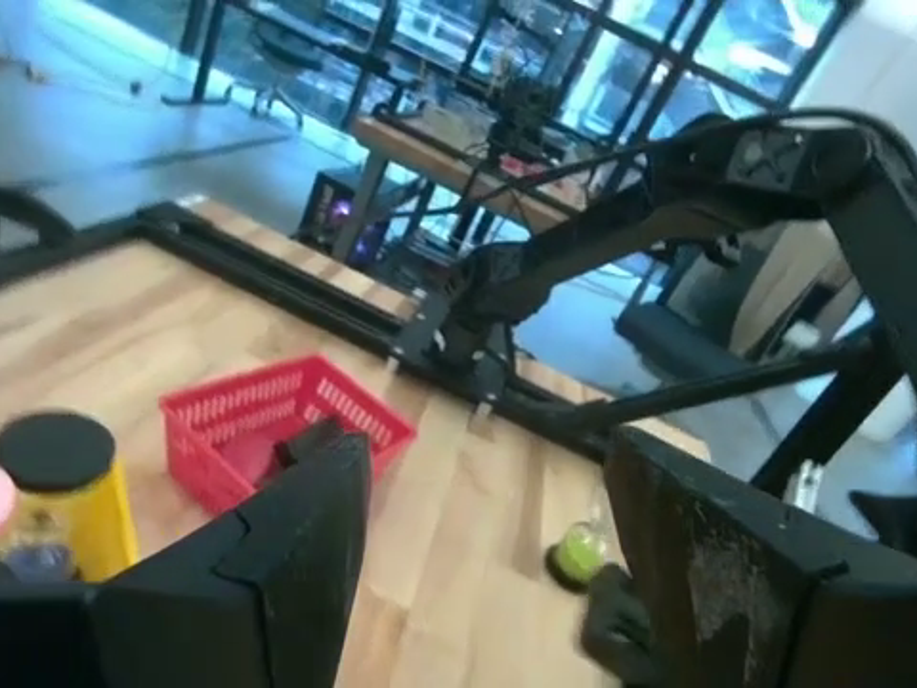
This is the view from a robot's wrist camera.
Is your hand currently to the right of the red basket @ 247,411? Yes.
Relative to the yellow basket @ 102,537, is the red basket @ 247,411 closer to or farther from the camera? Farther.
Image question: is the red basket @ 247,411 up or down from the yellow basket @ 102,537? Up.
